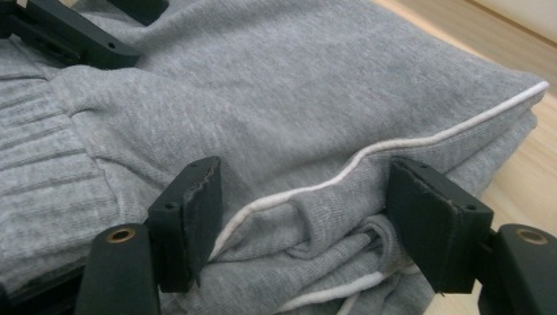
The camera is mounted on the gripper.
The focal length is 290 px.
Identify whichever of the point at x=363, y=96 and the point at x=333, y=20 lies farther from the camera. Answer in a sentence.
Ranking the point at x=363, y=96 and the point at x=333, y=20 by depth, the farther comes out as the point at x=333, y=20.
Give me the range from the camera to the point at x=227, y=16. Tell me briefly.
The point at x=227, y=16 is at a depth of 15.0 cm.
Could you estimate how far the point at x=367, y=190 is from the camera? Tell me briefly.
The depth at the point at x=367, y=190 is 9.0 cm.
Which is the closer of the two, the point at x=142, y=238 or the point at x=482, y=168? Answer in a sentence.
Between the point at x=142, y=238 and the point at x=482, y=168, the one more in the foreground is the point at x=142, y=238.
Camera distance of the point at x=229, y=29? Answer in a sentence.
The distance between the lens and the point at x=229, y=29 is 14.7 cm.
